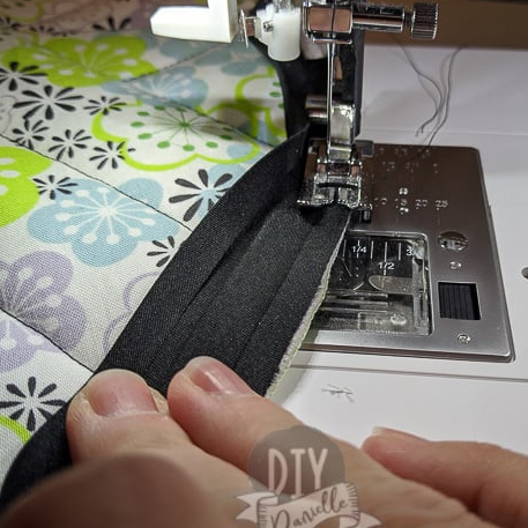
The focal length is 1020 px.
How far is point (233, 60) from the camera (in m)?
0.310
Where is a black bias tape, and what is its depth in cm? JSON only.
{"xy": [217, 296], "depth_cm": 23.0}
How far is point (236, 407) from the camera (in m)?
0.197
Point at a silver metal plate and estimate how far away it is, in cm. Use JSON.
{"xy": [418, 262], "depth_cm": 25.0}
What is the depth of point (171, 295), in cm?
22.5
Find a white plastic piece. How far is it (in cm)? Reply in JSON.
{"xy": [280, 32], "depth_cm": 24.8}
